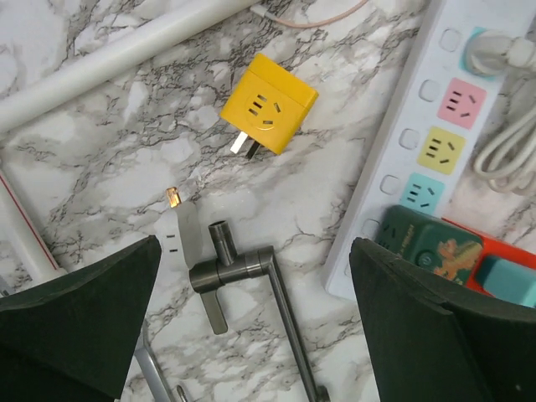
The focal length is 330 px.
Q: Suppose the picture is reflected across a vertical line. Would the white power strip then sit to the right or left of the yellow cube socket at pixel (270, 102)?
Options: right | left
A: left
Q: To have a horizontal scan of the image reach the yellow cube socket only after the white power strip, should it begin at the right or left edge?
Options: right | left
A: right
